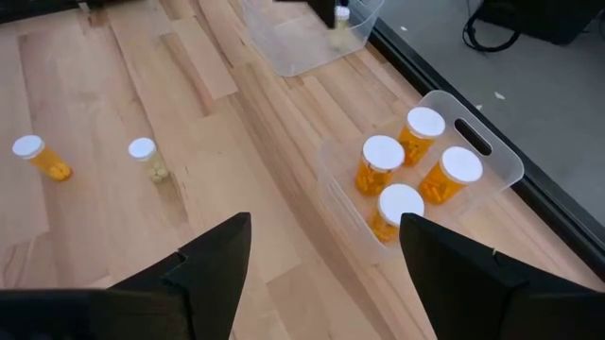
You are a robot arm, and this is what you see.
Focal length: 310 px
(1) Which way does the white cap near (383, 149) slide in the picture if it's pulled away from the bottle near (30, 147), left or right?
Solution: right
(2) From the camera's view, does putting your hand on the right side of the bottle near (30, 147) and pushing move the bottle near (30, 147) toward the white cap near (383, 149)?
Solution: no
